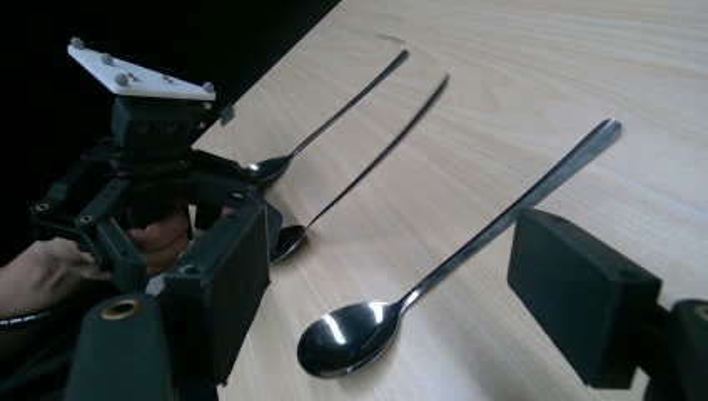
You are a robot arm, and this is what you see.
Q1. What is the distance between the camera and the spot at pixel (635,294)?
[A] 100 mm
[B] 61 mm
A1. B

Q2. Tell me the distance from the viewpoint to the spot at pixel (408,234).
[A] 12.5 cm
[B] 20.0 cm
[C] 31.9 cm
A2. B

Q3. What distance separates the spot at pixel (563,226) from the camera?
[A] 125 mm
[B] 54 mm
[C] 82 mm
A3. C

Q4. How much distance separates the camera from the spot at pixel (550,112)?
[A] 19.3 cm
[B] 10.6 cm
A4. A

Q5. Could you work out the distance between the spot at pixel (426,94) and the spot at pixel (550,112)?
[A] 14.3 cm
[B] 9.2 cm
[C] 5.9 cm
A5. B

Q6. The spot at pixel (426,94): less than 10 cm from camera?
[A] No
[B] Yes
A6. A

